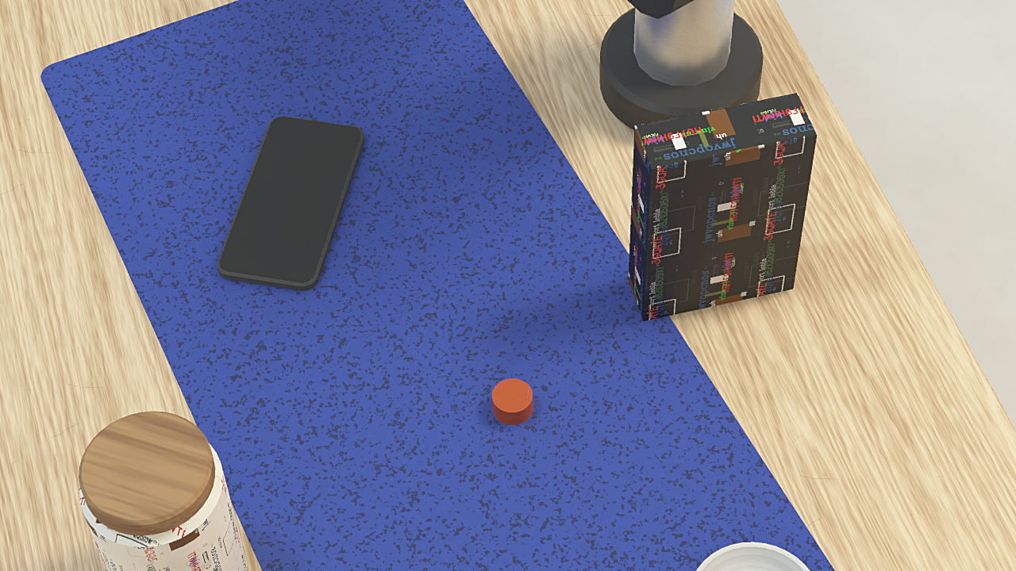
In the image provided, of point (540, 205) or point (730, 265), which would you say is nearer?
point (730, 265)

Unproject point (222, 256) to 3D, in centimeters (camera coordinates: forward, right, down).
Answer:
(131.2, -19.0, -1.9)

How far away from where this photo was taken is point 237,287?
130.7 cm

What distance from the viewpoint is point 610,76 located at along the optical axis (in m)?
1.369

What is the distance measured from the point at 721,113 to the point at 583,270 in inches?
6.88

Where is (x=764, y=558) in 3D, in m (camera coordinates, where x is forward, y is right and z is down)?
(1.160, 0.151, 0.161)

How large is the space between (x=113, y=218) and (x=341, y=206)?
0.514 ft

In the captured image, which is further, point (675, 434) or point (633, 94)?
point (633, 94)

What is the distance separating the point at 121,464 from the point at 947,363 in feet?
1.728

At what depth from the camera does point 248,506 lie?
1206 mm

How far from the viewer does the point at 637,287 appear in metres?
1.275

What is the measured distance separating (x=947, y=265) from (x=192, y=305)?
104.9 centimetres

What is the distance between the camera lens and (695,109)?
4.422 ft

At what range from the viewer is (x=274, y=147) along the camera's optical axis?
1.369 metres

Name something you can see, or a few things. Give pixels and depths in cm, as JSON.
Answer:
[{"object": "phone", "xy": [291, 204], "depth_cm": 133.8}, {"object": "box", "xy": [718, 205], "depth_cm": 120.2}]

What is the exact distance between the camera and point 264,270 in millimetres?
1304

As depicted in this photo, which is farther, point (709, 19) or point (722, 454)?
point (709, 19)

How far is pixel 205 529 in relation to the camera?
3.542ft
